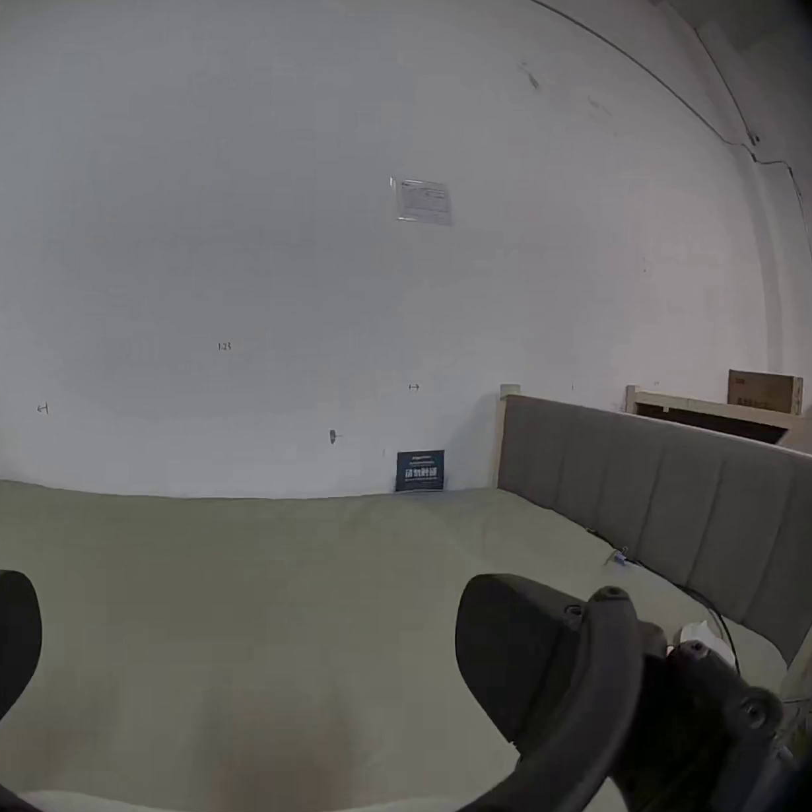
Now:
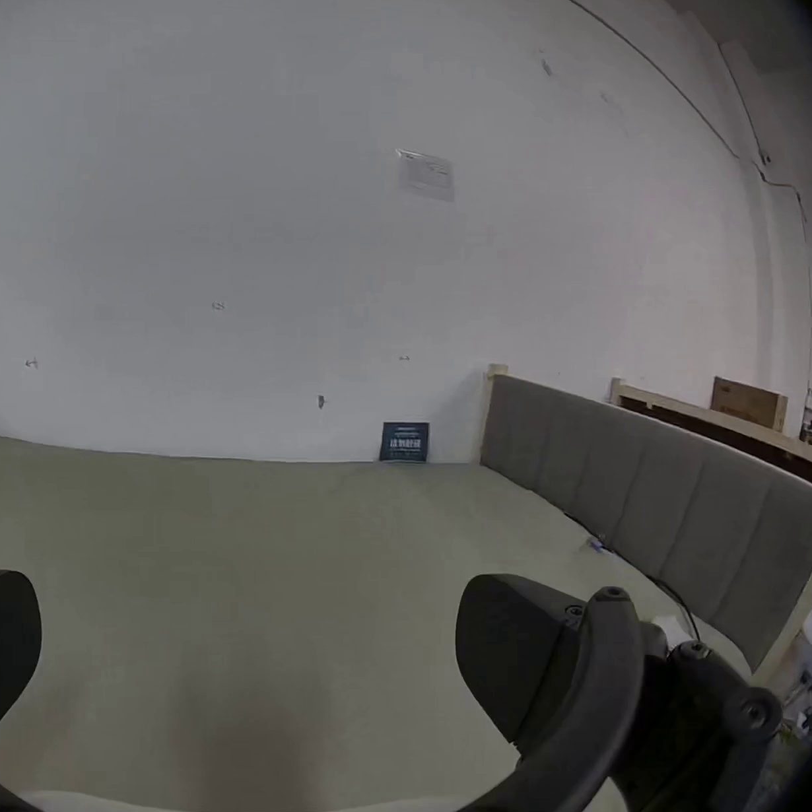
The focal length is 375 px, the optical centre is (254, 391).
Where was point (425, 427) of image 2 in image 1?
[440, 454]
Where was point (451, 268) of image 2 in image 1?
[455, 291]
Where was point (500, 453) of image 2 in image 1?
[517, 475]
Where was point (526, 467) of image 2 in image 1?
[544, 486]
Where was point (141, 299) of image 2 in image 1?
[149, 342]
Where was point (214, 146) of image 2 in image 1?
[212, 187]
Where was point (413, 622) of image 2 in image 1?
[432, 654]
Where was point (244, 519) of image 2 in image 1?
[258, 558]
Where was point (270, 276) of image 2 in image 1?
[275, 314]
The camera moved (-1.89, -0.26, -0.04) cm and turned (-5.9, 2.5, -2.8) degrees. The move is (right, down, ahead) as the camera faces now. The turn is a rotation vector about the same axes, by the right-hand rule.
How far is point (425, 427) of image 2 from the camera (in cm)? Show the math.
Match in image 1: (440, 454)
Lens distortion: too large to triangulate
Depth by eye ≈ 119.9 cm
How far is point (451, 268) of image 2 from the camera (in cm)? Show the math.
Match in image 1: (455, 291)
Lens distortion: too large to triangulate
Depth by eye ≈ 110.8 cm
